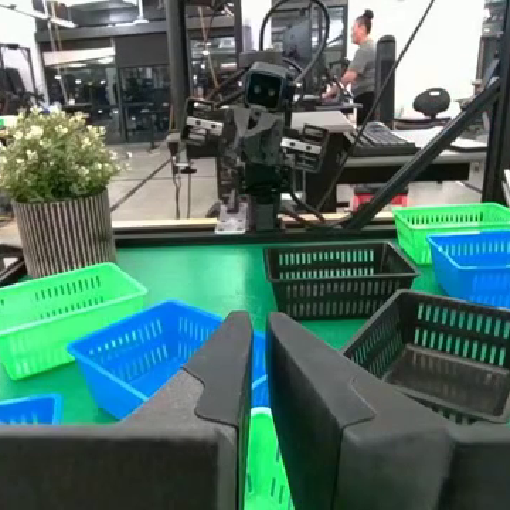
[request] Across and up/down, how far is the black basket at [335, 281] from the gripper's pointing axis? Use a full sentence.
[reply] To center the black basket at [335, 281] on the tool axis, the gripper moves 0.109 metres to the right and 0.122 metres down.
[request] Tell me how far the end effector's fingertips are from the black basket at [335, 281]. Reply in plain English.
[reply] Straight-line range from the fingertips to the black basket at [335, 281]: 0.367 metres.
